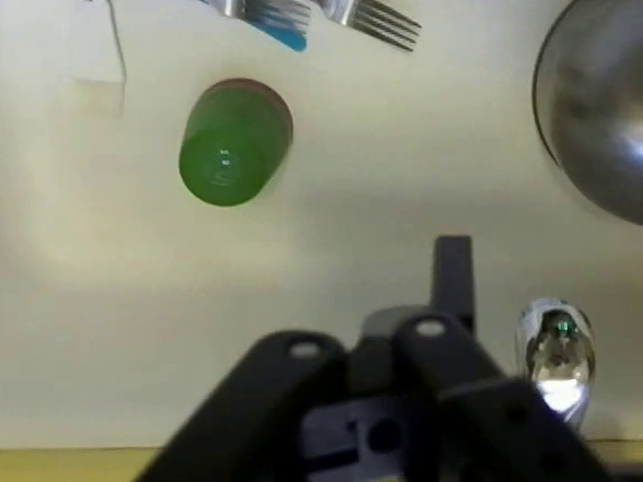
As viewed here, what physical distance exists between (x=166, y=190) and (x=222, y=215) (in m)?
0.05

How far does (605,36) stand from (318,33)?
20.9cm

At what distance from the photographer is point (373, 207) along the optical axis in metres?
0.65

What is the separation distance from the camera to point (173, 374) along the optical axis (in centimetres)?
60.2

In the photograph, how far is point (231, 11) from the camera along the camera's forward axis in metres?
0.58

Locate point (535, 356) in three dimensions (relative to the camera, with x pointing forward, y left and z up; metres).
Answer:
(0.280, -0.076, -0.041)

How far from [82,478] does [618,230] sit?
439 mm

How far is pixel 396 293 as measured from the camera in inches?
26.71

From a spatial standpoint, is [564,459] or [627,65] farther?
[627,65]

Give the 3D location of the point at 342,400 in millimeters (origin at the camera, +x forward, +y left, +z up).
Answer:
(116, -3, -23)

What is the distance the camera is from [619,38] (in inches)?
20.17

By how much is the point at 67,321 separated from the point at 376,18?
32.8 cm

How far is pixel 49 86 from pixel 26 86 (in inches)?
0.64

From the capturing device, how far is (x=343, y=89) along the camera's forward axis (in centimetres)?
61.4

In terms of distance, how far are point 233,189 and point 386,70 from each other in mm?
156

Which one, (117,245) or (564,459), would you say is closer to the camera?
(564,459)

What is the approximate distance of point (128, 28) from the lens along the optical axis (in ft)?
1.98

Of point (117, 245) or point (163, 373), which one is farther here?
point (117, 245)

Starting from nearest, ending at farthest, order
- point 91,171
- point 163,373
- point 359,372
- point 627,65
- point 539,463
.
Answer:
point 539,463, point 359,372, point 627,65, point 163,373, point 91,171

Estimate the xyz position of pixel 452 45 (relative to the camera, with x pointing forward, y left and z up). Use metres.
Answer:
(0.593, -0.098, 0.148)

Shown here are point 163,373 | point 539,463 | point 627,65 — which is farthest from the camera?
point 163,373

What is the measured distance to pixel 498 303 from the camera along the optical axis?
2.201ft

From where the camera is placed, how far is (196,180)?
1.771 feet
